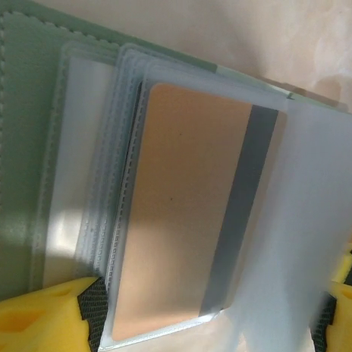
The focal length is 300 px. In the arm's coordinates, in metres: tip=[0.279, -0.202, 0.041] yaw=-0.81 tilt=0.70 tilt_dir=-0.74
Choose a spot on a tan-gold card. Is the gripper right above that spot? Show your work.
Tan-gold card: at (183, 220)
Where the gripper would land: (174, 263)
Offset right in the picture ≈ 0.005 m
Offset up in the picture ≈ 0.016 m
Picture right, in the arm's axes = (cos(yaw), sin(yaw)) = (cos(-0.81), sin(-0.81)) = (0.689, -0.724)
Picture up, in the arm's axes = (-sin(yaw), cos(yaw)) = (0.724, 0.689)
Move = offset right * picture right + offset up * picture up = 0.005 * (0.689, -0.724) + 0.016 * (0.724, 0.689) = (0.015, 0.007) m
Goal = tip + move = (0.279, -0.202) + (0.015, 0.007) = (0.294, -0.195) m
Distance to move = sqrt(0.015^2 + 0.007^2) = 0.017 m
Lined up (within 0.02 m)? 0.017 < 0.02, so yes
